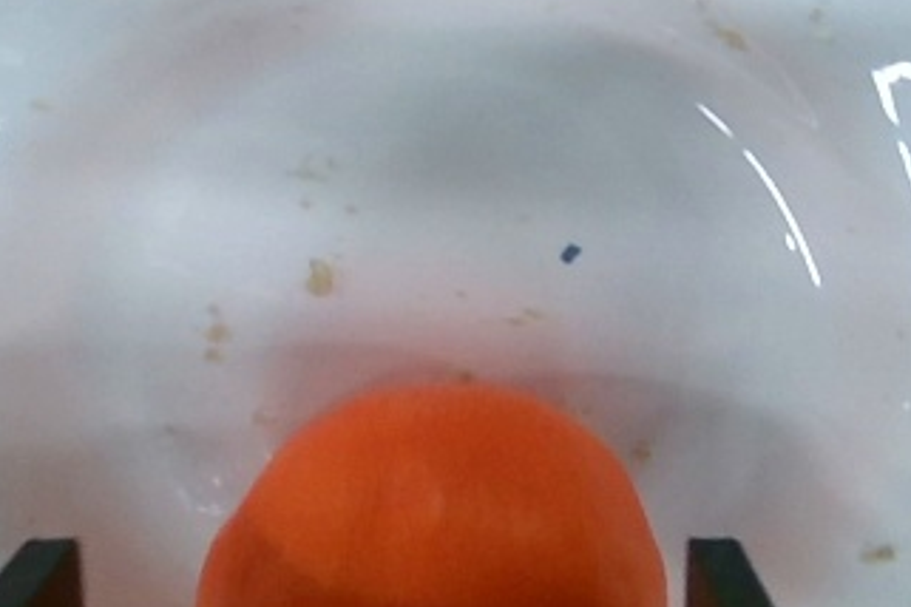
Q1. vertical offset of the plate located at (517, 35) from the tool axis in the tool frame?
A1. up: 0.080 m

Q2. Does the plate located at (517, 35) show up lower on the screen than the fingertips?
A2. no

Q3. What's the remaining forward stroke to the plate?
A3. 0.020 m

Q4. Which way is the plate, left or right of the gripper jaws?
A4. right

